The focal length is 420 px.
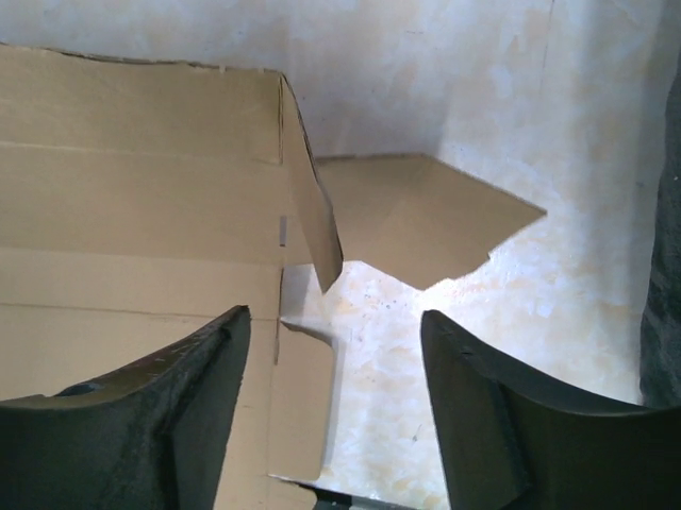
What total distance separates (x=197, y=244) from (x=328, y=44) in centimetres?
19.0

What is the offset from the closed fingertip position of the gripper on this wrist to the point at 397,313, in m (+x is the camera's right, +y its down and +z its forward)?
(0.054, 0.029, 0.218)

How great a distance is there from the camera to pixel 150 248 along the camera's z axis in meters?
0.35

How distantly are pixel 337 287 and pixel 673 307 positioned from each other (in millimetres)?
234

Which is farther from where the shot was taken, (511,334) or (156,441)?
(511,334)

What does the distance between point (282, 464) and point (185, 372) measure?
15.33 inches

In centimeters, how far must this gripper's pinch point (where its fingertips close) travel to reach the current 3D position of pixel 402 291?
21.9

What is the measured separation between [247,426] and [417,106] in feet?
1.10

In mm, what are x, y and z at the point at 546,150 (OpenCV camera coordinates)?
(157, -83, 316)

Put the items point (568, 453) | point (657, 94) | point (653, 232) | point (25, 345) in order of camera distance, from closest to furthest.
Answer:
point (568, 453) → point (657, 94) → point (653, 232) → point (25, 345)

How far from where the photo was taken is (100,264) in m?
0.37

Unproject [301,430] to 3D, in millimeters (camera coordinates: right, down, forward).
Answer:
(-38, 171, 412)

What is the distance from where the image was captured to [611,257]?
33.7 centimetres

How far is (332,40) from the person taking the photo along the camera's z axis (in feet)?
1.00

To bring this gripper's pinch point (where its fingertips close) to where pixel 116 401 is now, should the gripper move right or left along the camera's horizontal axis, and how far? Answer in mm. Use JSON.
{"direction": "left", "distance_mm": 29}

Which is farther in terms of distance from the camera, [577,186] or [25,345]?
[25,345]

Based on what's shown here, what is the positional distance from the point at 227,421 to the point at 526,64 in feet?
1.02

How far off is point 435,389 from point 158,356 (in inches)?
3.20

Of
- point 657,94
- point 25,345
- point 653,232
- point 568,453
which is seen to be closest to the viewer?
point 568,453

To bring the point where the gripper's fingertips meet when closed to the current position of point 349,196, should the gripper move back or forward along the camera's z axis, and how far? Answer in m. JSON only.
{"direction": "forward", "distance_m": 0.182}

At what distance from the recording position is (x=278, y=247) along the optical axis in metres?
0.35

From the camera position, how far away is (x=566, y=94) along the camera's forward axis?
0.30 m

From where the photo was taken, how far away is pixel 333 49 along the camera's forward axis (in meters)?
0.31

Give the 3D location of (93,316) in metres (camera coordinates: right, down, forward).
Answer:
(-0.230, 0.054, 0.384)

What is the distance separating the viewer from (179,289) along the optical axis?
14.63 inches

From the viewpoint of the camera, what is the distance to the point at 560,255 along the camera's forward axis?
340 mm
